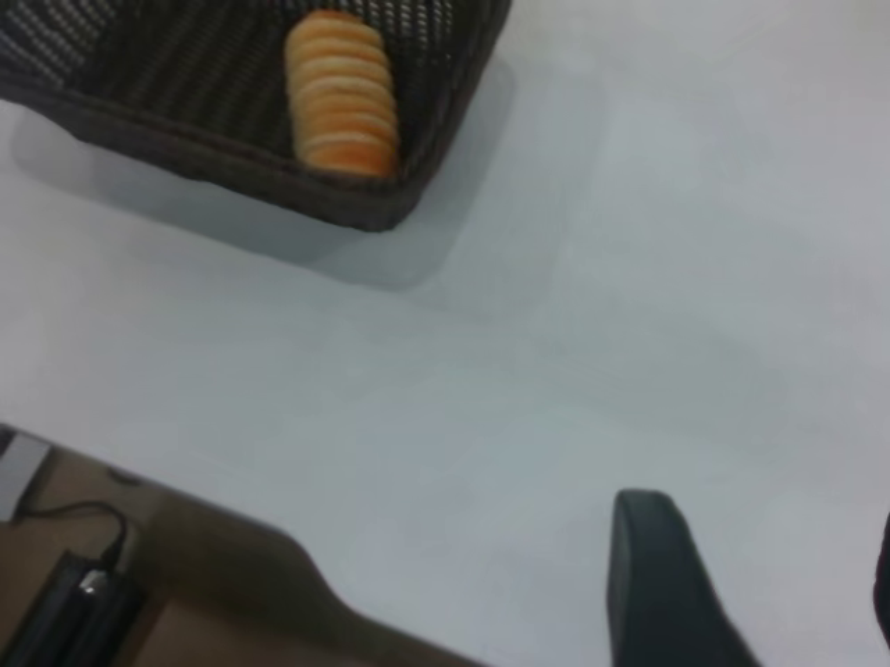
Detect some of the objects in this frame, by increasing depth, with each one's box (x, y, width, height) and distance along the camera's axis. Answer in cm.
1. bread roll: [285, 10, 114, 168], 49.0 cm
2. dark brown wicker basket: [0, 0, 510, 231], 56.8 cm
3. black power adapter: [0, 502, 146, 165], 121.6 cm

